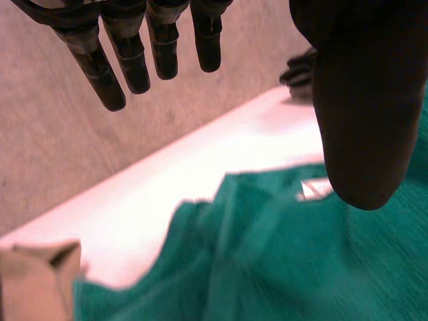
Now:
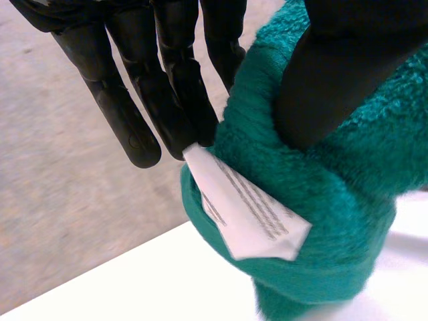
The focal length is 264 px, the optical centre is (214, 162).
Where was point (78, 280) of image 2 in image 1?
[27, 226]
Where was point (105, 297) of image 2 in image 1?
[51, 233]
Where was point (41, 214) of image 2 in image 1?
out of view
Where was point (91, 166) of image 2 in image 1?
[20, 109]
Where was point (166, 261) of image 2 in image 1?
[112, 196]
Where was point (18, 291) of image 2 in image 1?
out of view
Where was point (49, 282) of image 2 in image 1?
out of view
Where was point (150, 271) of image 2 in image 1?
[96, 206]
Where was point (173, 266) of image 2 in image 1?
[118, 198]
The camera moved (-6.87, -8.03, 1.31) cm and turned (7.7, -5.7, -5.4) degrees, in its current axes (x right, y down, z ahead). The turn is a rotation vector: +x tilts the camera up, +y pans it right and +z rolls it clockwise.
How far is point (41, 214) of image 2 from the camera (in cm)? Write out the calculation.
Same point in image 1: out of view, so can't triangulate
Estimated depth ~ 55.8 cm
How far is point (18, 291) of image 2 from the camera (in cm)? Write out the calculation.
Same point in image 1: out of view, so can't triangulate
Estimated depth ~ 54.8 cm
